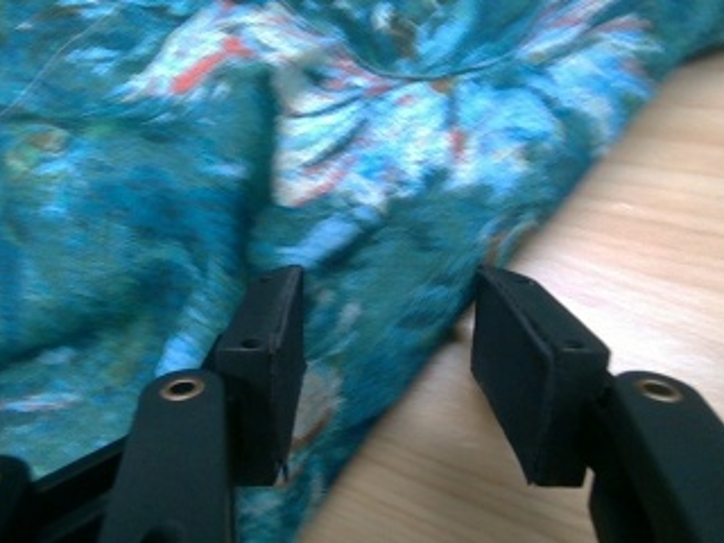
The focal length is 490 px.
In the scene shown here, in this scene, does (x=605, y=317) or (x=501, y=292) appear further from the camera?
(x=605, y=317)

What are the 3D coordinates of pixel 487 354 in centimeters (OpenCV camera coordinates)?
(2.2, 1.5, 8.7)

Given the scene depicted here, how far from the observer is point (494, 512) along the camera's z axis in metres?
0.10

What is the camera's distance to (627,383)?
0.07 meters

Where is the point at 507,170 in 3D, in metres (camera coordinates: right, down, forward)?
(0.031, -0.021, 0.104)

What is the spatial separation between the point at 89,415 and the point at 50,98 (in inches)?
4.30

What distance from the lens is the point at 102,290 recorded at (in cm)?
10.1

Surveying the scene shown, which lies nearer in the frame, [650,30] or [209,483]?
[209,483]

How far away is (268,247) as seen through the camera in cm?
10.8

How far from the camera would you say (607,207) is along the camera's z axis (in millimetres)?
127

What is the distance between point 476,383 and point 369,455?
0.03m

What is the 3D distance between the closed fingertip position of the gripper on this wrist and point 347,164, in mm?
33

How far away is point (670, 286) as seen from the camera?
0.12 metres

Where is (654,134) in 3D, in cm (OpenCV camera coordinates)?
(8.0, -3.7, 13.6)

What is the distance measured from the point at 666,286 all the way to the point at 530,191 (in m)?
0.04

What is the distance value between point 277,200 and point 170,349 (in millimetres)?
41

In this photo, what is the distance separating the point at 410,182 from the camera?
109 millimetres

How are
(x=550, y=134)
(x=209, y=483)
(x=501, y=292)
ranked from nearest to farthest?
(x=209, y=483)
(x=501, y=292)
(x=550, y=134)

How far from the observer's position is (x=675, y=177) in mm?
129

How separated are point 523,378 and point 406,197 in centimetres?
4.8

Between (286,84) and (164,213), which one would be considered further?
(286,84)

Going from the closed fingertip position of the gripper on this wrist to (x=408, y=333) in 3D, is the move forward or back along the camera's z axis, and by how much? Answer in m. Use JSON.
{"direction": "back", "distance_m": 0.018}

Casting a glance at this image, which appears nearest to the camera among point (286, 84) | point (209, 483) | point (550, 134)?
point (209, 483)

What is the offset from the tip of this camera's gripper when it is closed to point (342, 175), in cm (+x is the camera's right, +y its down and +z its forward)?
(-1.0, -2.9, 0.1)

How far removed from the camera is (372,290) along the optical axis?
98 mm

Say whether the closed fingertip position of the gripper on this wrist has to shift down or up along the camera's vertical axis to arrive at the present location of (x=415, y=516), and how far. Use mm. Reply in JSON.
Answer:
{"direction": "down", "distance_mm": 43}

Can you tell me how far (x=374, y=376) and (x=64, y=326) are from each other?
0.212 feet
